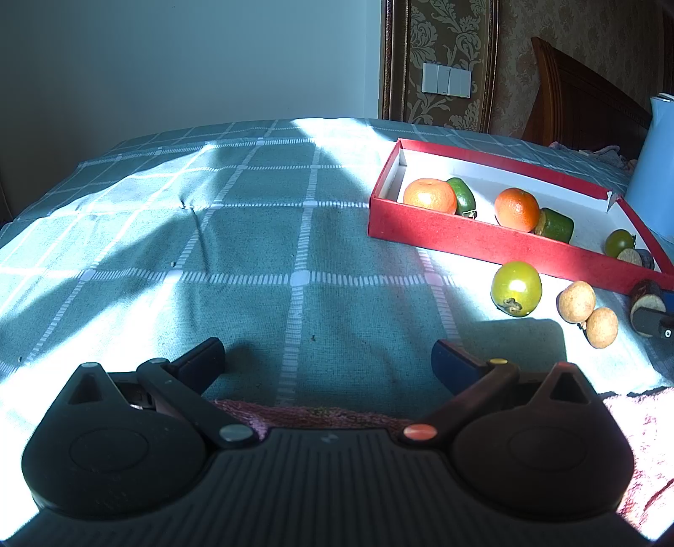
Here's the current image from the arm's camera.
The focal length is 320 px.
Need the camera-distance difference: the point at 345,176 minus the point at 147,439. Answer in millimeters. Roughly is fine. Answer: about 293 millimeters
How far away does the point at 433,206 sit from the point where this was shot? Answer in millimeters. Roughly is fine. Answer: about 235 millimeters
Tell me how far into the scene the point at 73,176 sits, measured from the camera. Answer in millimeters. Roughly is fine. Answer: about 414 millimeters
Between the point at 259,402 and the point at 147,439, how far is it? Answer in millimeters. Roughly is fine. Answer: about 88 millimeters
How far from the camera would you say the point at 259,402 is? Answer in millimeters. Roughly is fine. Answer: about 134 millimeters
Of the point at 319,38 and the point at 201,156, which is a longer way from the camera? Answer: the point at 319,38
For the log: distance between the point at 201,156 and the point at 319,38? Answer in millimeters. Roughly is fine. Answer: about 527 millimeters
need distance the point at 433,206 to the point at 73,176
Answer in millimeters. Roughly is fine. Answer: about 587 millimeters
